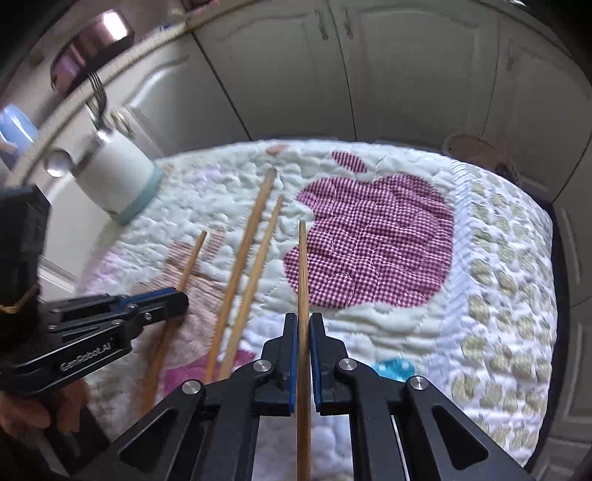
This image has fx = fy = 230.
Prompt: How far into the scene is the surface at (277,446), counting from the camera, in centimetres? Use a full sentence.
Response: The range from the camera to the surface at (277,446) is 11.0 centimeters.

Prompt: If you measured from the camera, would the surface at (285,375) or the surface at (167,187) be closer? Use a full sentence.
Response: In the comparison between the surface at (285,375) and the surface at (167,187), the closer to the camera is the surface at (285,375).

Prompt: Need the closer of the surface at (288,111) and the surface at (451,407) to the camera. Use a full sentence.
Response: Weighing the surface at (288,111) against the surface at (451,407) for camera distance, the nearer is the surface at (451,407).

